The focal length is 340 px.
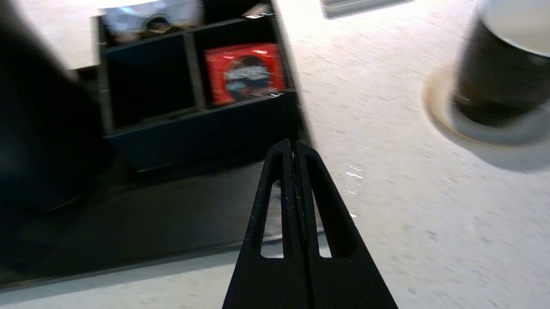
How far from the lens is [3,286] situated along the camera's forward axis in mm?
271

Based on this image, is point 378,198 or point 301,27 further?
point 301,27

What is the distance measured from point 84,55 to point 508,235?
1.614 feet

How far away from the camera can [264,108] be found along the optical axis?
0.284 metres

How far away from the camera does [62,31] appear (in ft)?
1.470

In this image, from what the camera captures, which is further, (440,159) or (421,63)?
(421,63)

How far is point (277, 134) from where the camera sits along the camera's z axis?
1.051 feet

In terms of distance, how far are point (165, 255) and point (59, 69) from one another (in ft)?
0.594

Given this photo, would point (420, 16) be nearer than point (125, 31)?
No

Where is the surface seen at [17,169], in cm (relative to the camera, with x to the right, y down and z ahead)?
(-20.3, 1.1, 25.5)

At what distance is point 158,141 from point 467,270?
0.272 m

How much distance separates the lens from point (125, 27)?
0.308 meters

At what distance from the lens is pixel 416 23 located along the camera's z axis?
408mm

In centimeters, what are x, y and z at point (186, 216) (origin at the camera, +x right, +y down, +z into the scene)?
(-8.0, 5.6, 29.6)

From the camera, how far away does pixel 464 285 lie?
255 mm

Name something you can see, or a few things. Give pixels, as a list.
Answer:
- black compartment organiser [189, 77]

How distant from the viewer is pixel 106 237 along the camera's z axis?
0.291 meters

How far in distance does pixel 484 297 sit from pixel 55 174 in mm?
357
